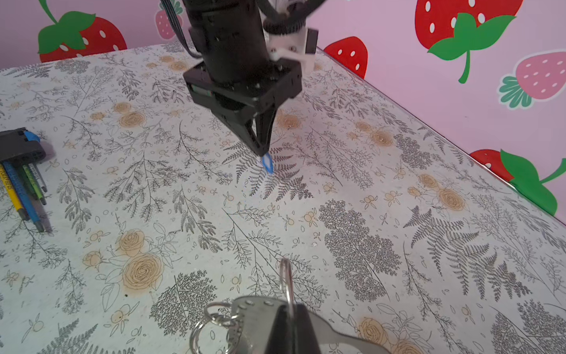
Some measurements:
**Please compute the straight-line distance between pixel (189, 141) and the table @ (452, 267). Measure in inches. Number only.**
16.1

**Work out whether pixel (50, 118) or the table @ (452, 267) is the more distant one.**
pixel (50, 118)

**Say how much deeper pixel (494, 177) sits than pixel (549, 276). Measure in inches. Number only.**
4.3

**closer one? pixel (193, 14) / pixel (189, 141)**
pixel (193, 14)

